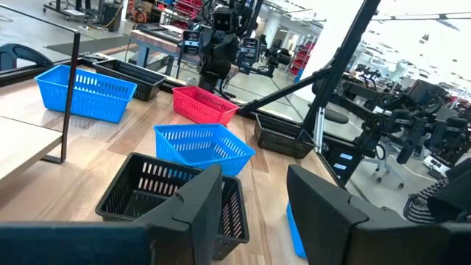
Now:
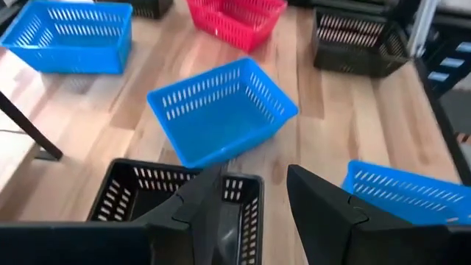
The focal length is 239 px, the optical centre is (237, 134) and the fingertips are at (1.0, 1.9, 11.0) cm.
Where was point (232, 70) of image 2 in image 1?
[208, 130]
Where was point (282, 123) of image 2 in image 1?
[244, 164]
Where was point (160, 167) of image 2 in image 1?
[167, 163]
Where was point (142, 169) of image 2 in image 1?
[150, 165]
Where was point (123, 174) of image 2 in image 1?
[133, 167]
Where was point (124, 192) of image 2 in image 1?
[127, 186]
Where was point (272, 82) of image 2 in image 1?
[238, 139]
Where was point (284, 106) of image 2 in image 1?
[246, 152]
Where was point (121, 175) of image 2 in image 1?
[132, 167]
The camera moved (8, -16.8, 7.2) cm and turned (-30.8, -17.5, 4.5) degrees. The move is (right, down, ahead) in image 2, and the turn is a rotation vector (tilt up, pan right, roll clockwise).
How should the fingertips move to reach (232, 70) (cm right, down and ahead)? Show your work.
Match in image 1: (208, 130)
Lens distortion: small
Corrected for the turn = (208, 130) rotated by (30.8, 17.5, -4.5) degrees = (279, -16)
Disparity in y = -16 - 70 = -86 px
Pixels from centre = -16 - 134 = -150 px
Depth = (focal length * move down - pixels from centre * move ahead) / disparity = (239 * (-16.8) - (-150) * 7.2) / (-86) = (-4015.2 - (-1080)) / (-86) = -2935.2 / (-86) = 34.1 cm
Right of the camera = (x - centre x) * depth / focal length = (232 - 237) * 34.1 / 239 = -0.7 cm
Down from the camera = (y - centre y) * depth / focal length = (70 - 134) * 34.1 / 239 = -9.1 cm
Offset = (right, down, depth) - fingertips = (-0.7, -9.1, 34.1) - (1.0, 1.9, 11.0) = (-1.7, -11.0, 23.1) cm
Would the fingertips close on that exact spot? no
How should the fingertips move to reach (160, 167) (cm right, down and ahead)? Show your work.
Match in image 1: (167, 163)
Lens distortion: small
Corrected for the turn = (167, 163) rotated by (30.8, 17.5, -4.5) degrees = (238, 32)
Disparity in y = 32 - 167 = -135 px
Pixels from centre = 32 - 134 = -102 px
Depth = (focal length * move down - pixels from centre * move ahead) / disparity = (239 * (-16.8) - (-102) * 7.2) / (-135) = (-4015.2 - (-734.4)) / (-135) = -3280.8 / (-135) = 24.3 cm
Right of the camera = (x - centre x) * depth / focal length = (160 - 237) * 24.3 / 239 = -7.8 cm
Down from the camera = (y - centre y) * depth / focal length = (167 - 134) * 24.3 / 239 = 3.4 cm
Offset = (right, down, depth) - fingertips = (-7.8, 3.4, 24.3) - (1.0, 1.9, 11.0) = (-8.8, 1.5, 13.3) cm
Would the fingertips close on that exact spot? no
